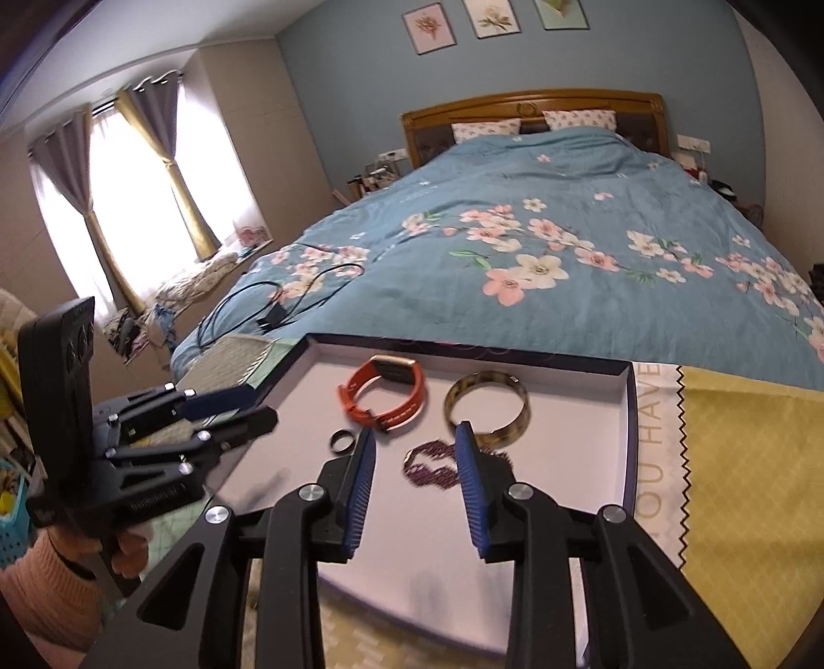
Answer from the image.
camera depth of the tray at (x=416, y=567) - 152 mm
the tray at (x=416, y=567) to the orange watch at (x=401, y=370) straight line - 150 mm
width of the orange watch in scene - 66 mm
